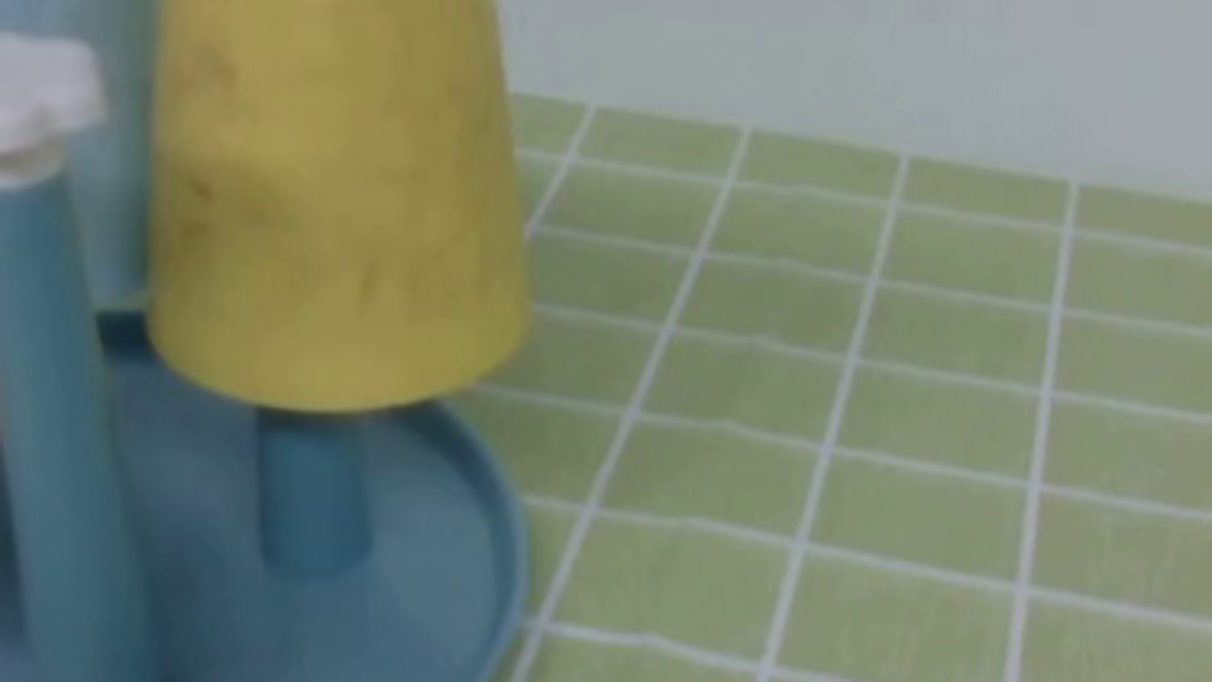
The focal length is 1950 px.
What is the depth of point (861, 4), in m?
0.583
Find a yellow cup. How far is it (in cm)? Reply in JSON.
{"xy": [337, 182], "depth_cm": 36.7}
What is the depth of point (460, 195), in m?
0.387
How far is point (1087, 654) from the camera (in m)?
0.435
